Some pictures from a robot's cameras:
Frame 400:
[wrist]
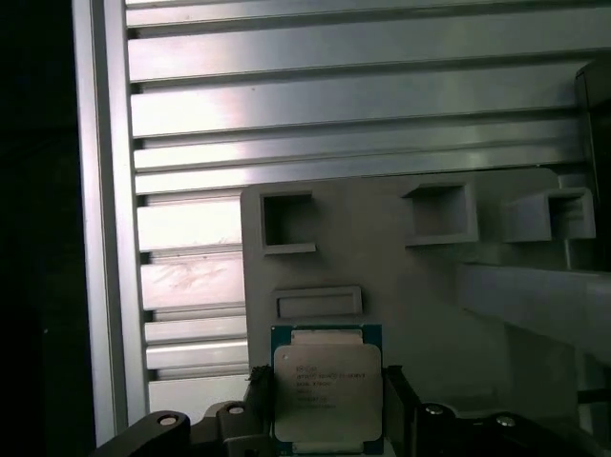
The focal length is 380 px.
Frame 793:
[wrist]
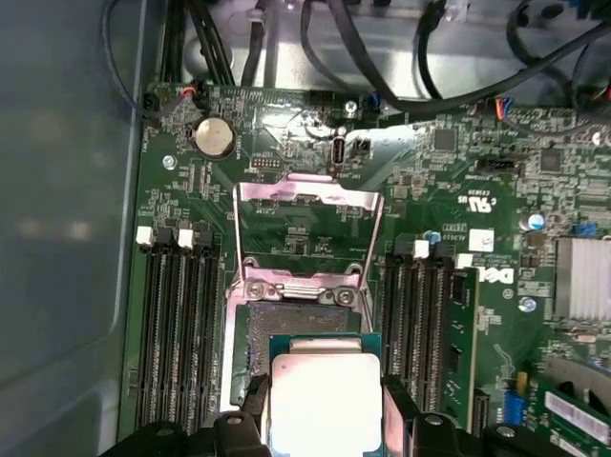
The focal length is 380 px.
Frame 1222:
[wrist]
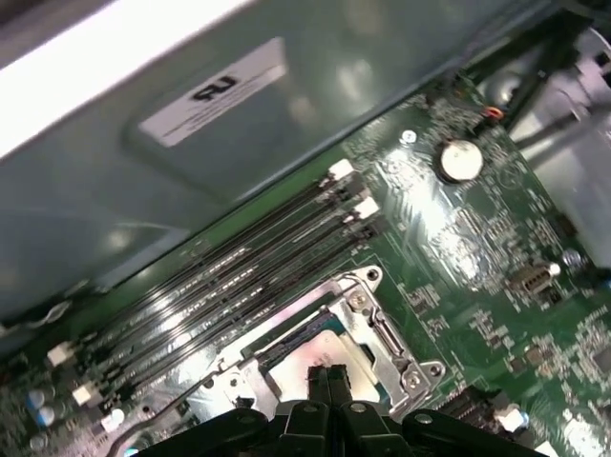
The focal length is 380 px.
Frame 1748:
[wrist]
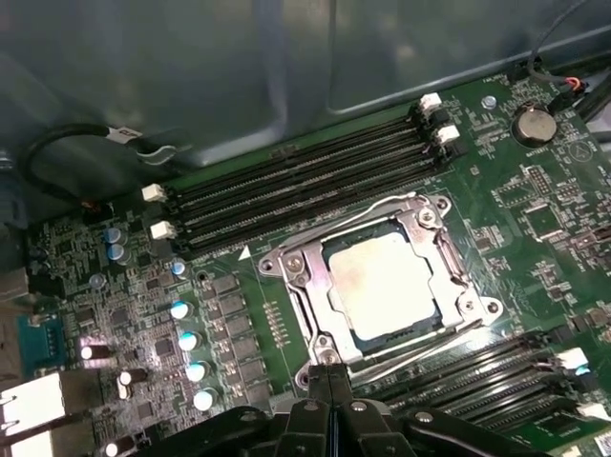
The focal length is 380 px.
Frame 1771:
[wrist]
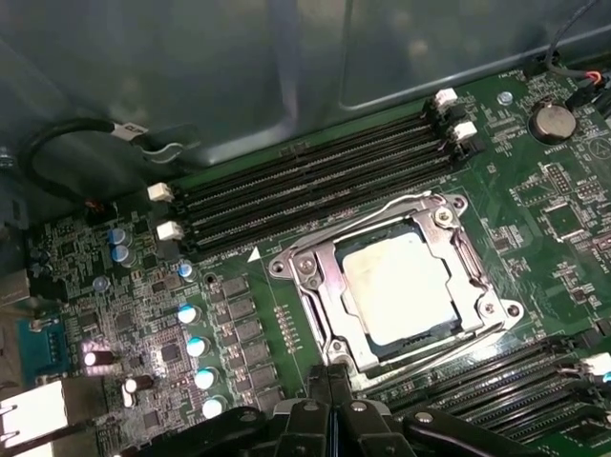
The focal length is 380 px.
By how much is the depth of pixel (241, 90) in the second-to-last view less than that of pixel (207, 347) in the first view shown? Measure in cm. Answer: 9.2 centimetres
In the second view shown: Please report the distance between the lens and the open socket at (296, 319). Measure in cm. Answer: approx. 19.6 centimetres
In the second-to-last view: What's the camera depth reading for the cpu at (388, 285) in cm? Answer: approx. 17.5 centimetres
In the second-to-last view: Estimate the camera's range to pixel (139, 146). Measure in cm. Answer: approx. 17.4 centimetres
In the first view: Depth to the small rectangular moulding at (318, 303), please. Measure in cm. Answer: approx. 24.1 centimetres
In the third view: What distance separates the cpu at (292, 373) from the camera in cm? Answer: approx. 17.4 centimetres
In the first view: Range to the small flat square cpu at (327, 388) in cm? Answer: approx. 14.7 centimetres
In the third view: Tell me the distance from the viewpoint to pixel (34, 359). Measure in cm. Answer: approx. 17.9 centimetres
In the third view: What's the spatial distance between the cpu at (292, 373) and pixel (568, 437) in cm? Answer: approx. 14.0 centimetres
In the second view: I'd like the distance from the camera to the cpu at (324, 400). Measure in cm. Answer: approx. 14.5 centimetres
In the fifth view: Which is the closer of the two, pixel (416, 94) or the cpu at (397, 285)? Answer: the cpu at (397, 285)
